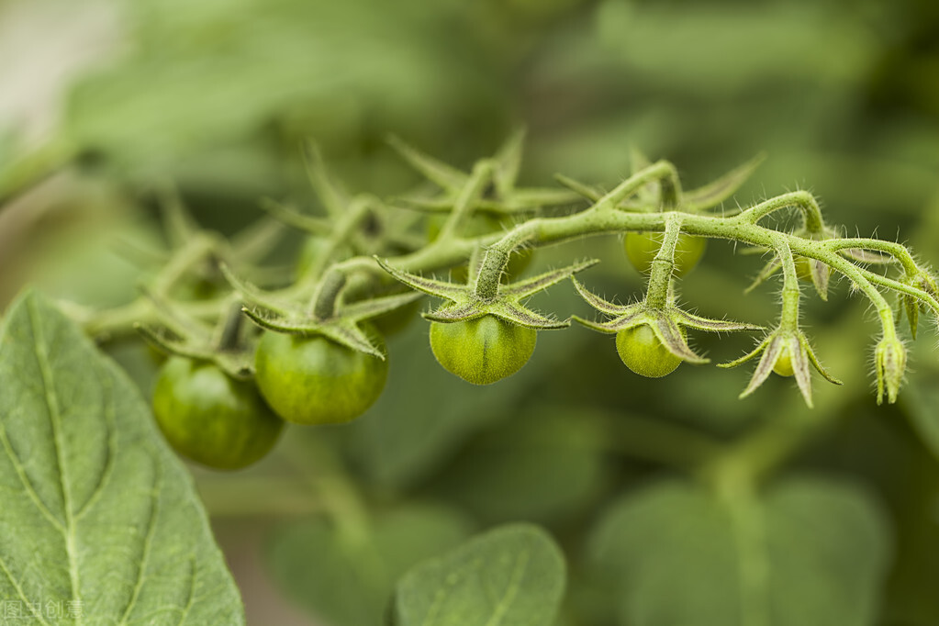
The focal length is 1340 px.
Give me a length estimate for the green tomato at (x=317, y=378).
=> 1.7cm
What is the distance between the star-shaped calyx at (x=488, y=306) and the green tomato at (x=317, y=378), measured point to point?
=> 2.7cm
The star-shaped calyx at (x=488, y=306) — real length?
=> 2.5cm
